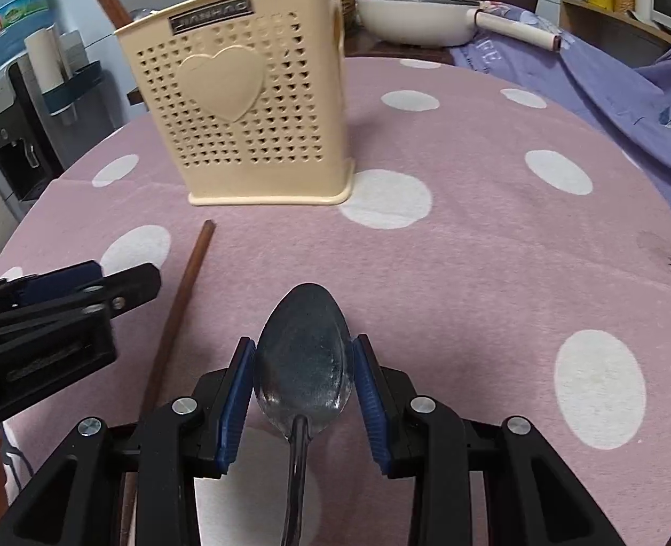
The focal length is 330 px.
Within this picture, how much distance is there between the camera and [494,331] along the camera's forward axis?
6.03 inches

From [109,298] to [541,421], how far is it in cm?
19.7

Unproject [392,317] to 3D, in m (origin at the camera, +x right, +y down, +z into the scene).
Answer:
(0.029, 0.023, 0.166)

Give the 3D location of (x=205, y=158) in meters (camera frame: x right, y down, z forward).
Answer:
(-0.092, -0.082, 0.213)

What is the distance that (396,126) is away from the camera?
301 mm

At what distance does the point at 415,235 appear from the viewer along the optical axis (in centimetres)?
20.1

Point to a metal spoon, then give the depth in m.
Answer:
[304, 360], 0.112 m

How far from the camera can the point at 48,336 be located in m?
0.065

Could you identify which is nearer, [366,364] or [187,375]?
[366,364]

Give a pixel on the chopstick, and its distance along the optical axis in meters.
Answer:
[183,296], 0.185 meters

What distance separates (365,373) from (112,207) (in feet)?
0.973

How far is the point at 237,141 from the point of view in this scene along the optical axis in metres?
0.197

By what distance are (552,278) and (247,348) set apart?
175mm

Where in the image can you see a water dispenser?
[7,29]

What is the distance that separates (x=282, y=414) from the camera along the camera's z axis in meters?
0.106

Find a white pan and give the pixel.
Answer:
[413, 18]

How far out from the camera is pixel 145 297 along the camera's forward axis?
0.457ft

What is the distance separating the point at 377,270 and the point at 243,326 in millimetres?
80

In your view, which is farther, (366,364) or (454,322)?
(454,322)

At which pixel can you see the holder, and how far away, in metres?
(242, 114), 0.179 metres

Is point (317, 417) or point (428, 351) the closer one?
point (317, 417)

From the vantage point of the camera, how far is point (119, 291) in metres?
0.117
